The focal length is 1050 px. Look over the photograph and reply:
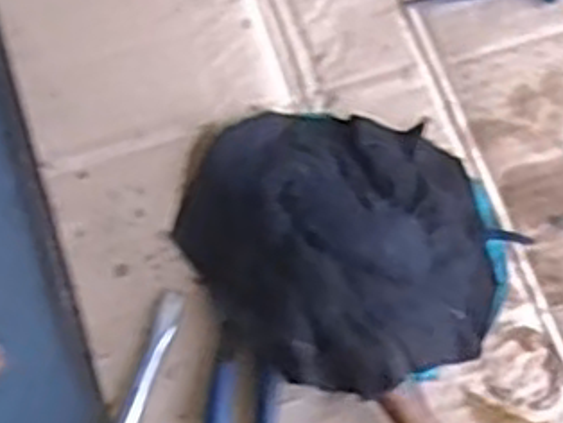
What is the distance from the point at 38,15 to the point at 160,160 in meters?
0.132

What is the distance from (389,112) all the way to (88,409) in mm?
268

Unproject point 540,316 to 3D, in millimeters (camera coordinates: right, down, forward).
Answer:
(156, 63, 642)

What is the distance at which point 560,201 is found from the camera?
0.668 metres

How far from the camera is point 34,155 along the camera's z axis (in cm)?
66.4

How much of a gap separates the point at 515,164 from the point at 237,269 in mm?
195

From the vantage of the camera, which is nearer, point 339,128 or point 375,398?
point 375,398

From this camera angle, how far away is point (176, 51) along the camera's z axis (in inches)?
27.17

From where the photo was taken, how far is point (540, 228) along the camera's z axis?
2.173 ft

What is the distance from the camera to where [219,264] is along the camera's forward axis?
0.625 m

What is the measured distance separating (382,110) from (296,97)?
57 mm

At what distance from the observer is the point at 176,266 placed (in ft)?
2.088

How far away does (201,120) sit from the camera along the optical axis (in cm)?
67.3

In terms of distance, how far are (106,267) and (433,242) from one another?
19.9 cm

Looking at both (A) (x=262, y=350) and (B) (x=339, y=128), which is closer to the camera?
(A) (x=262, y=350)

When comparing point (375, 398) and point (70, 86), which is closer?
point (375, 398)

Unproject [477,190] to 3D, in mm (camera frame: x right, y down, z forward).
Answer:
(124, -13, 671)

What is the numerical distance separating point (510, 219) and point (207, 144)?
196 mm

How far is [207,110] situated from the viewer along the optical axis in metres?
0.679

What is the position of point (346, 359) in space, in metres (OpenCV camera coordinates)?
(0.037, 0.083, 0.595)

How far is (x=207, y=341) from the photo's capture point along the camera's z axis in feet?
2.024
